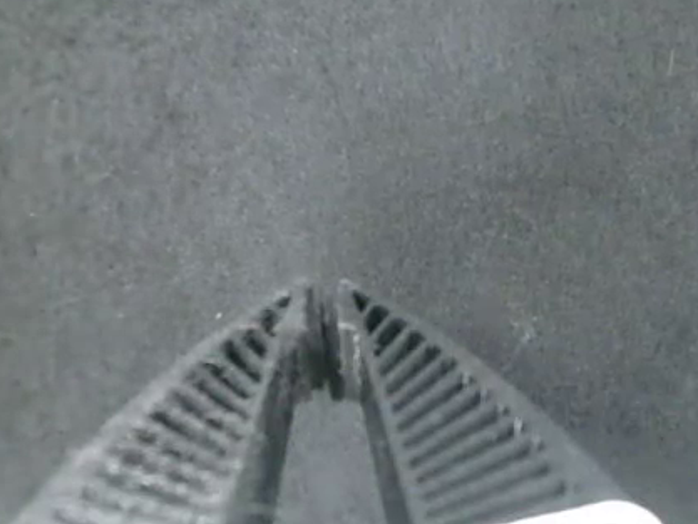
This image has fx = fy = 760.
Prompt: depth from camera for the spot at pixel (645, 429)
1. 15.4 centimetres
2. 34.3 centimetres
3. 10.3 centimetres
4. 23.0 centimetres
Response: 1

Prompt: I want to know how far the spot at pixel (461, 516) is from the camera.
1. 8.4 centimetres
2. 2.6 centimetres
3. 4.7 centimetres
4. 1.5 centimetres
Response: 1

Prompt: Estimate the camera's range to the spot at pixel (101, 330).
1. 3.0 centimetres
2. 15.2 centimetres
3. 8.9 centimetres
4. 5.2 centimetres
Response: 2

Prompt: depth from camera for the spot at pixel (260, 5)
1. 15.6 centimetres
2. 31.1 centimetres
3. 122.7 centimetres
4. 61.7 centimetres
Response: 1

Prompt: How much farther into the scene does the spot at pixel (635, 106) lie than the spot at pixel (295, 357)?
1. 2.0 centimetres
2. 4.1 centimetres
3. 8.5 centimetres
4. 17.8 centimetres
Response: 2

